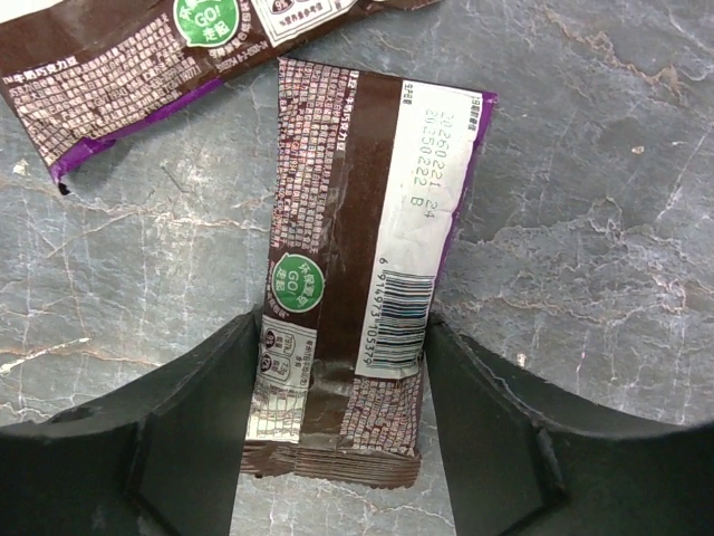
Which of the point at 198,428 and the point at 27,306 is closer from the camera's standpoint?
the point at 198,428

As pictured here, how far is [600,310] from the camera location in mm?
157

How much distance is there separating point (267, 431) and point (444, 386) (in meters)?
0.055

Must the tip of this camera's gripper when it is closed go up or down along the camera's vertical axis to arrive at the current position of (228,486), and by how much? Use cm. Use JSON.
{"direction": "down", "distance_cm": 3.3}

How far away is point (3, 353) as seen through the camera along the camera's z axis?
152 mm

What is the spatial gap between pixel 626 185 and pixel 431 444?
10.4 centimetres

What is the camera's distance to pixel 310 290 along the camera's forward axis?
0.132 metres

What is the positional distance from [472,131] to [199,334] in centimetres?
10.2

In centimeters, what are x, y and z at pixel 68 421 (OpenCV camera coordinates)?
(-4.2, 2.2, 6.8)

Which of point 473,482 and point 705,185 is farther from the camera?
point 705,185

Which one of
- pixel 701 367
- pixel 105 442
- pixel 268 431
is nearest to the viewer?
pixel 105 442

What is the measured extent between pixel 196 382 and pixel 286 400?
54 millimetres

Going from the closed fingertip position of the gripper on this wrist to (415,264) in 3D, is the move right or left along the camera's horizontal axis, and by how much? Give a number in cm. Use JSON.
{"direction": "right", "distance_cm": 2.1}

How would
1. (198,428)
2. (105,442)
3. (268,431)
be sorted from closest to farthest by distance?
(105,442) → (198,428) → (268,431)

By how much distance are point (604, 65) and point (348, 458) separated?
0.141 meters

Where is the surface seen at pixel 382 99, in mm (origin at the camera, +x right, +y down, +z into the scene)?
(6, -43, 124)

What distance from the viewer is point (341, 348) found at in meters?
0.136

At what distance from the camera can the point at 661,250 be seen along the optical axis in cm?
15.5

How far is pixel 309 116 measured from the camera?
125 mm

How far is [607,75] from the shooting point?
146 mm

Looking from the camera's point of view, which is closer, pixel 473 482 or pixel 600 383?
pixel 473 482

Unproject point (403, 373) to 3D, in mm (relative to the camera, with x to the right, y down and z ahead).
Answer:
(13, 30, 139)

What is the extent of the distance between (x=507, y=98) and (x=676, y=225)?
0.222 feet

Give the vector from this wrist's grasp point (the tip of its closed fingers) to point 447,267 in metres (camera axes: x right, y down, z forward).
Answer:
(0.034, -0.017, 0.004)

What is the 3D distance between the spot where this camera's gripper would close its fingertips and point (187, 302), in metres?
0.049

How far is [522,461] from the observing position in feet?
0.224

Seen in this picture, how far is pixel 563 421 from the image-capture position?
2.70 inches
